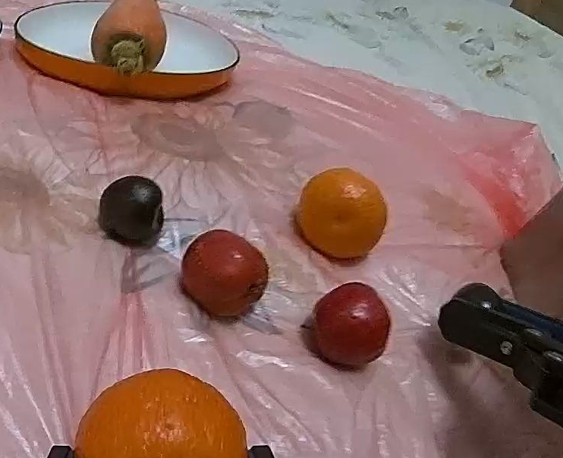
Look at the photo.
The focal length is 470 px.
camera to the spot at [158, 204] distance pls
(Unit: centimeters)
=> Estimated at 18.1 centimeters.
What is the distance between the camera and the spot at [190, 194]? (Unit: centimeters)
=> Looks like 21.9 centimeters.
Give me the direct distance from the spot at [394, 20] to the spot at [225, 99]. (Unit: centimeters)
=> Roughly 82.2 centimeters.
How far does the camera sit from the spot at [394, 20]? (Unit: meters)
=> About 0.976 meters from the camera.
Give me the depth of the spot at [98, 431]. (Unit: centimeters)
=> It's about 9.4 centimeters away.
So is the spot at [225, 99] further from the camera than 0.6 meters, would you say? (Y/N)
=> N
